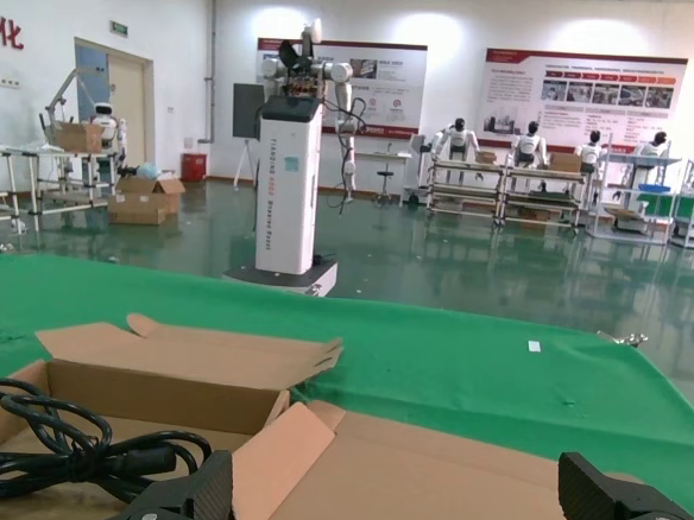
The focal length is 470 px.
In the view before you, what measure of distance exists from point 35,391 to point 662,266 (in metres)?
5.221

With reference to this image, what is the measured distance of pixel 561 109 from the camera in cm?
599.0

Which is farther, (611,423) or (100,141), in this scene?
(100,141)

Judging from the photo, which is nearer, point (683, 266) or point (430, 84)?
point (683, 266)

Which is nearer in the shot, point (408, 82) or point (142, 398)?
point (142, 398)

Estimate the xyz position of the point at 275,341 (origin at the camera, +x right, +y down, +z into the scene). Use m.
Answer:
(-0.101, 0.115, 0.657)

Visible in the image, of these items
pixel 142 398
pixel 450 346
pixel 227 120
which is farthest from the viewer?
pixel 227 120

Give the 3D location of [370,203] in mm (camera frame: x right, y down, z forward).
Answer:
(319, -768, 6395)

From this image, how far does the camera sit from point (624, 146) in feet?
19.311

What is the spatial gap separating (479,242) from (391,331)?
4.343 metres

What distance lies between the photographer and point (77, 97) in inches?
204.78

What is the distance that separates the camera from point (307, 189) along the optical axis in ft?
8.260

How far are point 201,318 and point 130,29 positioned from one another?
20.481 ft

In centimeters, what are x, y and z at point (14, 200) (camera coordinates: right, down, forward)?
(-301.7, -54.4, 428.4)

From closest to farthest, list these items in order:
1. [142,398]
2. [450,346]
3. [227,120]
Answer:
[142,398], [450,346], [227,120]

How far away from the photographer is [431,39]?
6.138 meters

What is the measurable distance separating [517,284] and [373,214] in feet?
8.297

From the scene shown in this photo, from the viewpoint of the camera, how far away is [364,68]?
20.805 feet

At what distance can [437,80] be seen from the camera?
625.2 centimetres

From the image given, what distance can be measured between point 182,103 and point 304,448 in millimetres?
7081

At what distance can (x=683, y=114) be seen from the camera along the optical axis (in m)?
5.680

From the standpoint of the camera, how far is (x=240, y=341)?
65.0 cm

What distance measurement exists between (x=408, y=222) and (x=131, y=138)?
12.132ft
